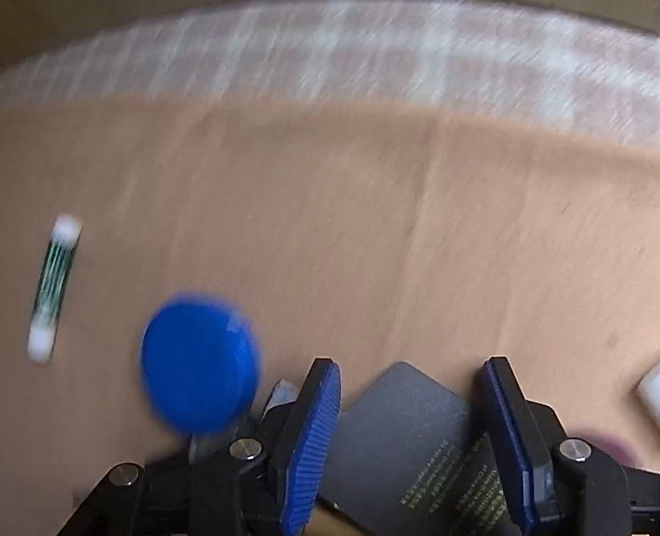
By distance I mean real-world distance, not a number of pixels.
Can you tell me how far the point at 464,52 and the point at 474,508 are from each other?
151 millimetres

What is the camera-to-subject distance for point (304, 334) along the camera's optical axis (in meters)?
0.136

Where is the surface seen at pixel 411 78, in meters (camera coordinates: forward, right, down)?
(0.138, 0.027, -0.068)

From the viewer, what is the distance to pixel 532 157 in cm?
11.8

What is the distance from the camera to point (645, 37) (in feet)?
0.360

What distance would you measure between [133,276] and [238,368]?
0.073 meters

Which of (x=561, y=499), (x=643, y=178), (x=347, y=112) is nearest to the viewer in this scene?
(x=561, y=499)

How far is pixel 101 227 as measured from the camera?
18.2cm

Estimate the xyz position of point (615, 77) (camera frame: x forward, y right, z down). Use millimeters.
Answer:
(113, 98, -69)

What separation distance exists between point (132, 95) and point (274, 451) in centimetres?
19.5

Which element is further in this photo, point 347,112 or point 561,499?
point 347,112

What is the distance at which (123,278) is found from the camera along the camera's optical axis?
0.559 ft

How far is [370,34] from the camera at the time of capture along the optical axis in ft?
0.489

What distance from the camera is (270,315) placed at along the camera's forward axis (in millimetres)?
141

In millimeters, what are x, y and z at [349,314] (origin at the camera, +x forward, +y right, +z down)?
(131, 6, 15)

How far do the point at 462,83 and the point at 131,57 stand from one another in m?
0.188

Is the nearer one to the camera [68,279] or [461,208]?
[461,208]

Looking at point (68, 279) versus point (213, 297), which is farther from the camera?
point (68, 279)

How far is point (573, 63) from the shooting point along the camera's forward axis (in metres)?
0.119

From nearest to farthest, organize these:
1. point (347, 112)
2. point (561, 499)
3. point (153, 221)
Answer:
point (561, 499) < point (347, 112) < point (153, 221)

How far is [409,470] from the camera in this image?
10.4 cm

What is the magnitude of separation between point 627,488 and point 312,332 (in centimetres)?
10.2

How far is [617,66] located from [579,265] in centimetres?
7.9
